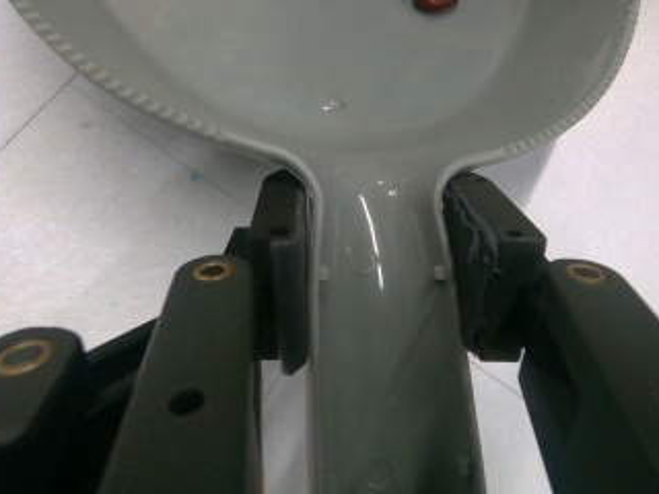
Input: I want to know how far pixel (563, 252) is from the camera. [mm]
Output: 142
Input: Estimate depth: pixel (349, 38). [mm]
Output: 135
Input: If you stretched a string from pixel (546, 116) straight to pixel (206, 188), how long would it be (mm)?
Output: 92
Input: Tell me if pixel (347, 431) is beyond 50 millimetres from the camera.
Output: Yep.
Input: What is the depth value of pixel (85, 38) (mm)?
Output: 98
